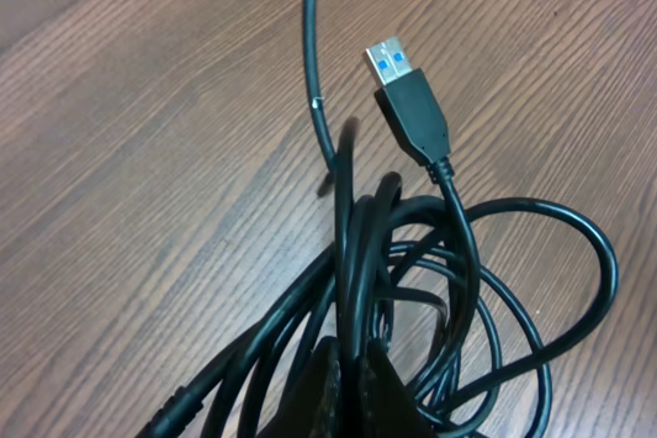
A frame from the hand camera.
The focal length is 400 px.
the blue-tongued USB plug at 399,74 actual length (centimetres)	4
